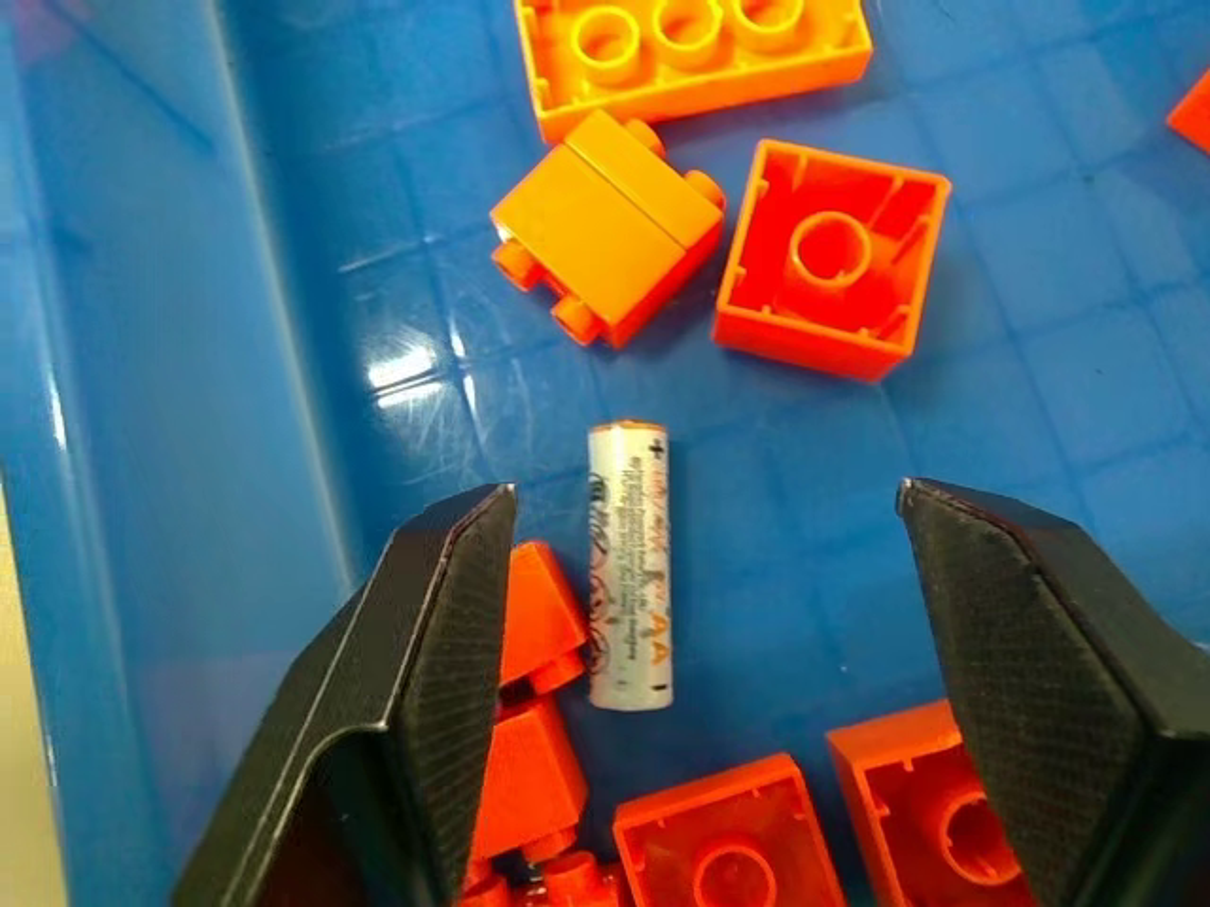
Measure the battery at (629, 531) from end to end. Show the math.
Physical size ≈ 4.9 cm
Opposite edges: (629, 422), (631, 709)
Size in the image = sqrt((631 - 629)^2 + (709 - 422)^2) = 287 px
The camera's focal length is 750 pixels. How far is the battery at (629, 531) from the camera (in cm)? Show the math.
Depth = focal length * physical size / size in the image = 750 * 4.9 / 287 = 12.8 cm
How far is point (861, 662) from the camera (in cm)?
13.1
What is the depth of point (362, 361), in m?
0.145
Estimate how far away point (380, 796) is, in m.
0.062
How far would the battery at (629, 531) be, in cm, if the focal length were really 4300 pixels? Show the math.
Depth = focal length * physical size / size in the image = 4300 * 4.9 / 287 = 73.4 cm
